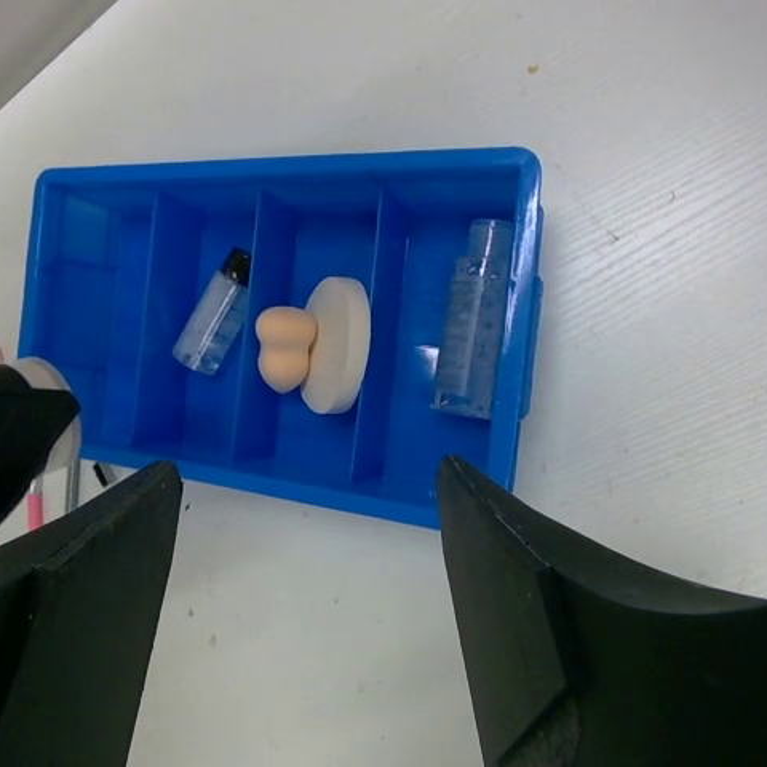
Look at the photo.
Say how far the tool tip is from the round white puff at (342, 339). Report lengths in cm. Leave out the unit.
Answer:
22.7
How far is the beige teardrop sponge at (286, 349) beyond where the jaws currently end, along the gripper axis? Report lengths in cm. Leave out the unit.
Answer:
19.7
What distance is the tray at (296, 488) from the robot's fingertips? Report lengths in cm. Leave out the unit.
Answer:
21.6
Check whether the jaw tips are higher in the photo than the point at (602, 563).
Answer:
yes
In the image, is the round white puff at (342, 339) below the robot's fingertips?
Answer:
no
